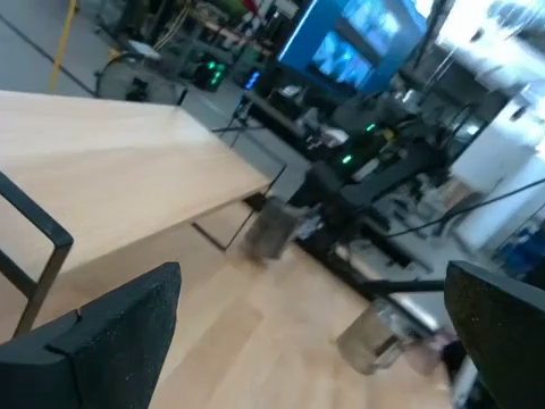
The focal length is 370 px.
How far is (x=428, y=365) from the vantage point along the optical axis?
68.4 centimetres

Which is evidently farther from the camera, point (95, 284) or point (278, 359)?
point (278, 359)

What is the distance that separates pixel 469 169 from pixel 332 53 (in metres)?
4.00

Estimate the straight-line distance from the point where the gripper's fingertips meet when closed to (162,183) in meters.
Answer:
0.28

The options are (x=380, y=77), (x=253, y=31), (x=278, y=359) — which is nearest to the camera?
(x=278, y=359)

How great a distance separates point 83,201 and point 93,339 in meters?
0.24

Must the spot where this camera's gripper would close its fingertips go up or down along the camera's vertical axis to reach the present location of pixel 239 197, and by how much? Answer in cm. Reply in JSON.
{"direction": "up", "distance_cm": 2.9}

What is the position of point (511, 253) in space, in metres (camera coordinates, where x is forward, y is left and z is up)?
(4.250, -2.796, -0.578)

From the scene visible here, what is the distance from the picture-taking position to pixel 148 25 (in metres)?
4.25

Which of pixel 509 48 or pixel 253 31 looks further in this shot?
pixel 253 31

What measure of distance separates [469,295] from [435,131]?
78.8 centimetres

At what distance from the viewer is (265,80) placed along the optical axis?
1.15 m

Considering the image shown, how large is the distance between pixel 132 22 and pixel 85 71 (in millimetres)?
1323

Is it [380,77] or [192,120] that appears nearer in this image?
[192,120]

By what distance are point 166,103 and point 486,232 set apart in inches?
155.78

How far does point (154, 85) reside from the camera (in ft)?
8.41

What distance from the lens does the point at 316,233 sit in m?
0.82

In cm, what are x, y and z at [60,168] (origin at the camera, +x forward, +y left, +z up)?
(28.9, 16.7, 2.8)

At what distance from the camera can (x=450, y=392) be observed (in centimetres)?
67.7

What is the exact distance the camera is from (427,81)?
439.6 cm

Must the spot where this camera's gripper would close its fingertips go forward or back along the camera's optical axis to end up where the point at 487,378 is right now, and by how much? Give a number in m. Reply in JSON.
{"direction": "back", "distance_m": 0.024}

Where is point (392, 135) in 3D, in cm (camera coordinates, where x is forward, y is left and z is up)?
(64.4, -21.0, 12.0)

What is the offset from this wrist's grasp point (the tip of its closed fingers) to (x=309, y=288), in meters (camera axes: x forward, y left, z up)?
(0.574, -0.058, -0.135)

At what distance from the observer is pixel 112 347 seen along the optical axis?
0.235 ft

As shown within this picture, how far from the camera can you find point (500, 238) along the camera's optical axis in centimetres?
436.0

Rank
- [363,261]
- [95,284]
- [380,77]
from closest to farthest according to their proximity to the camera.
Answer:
1. [95,284]
2. [363,261]
3. [380,77]

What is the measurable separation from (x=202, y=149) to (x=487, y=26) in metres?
4.62
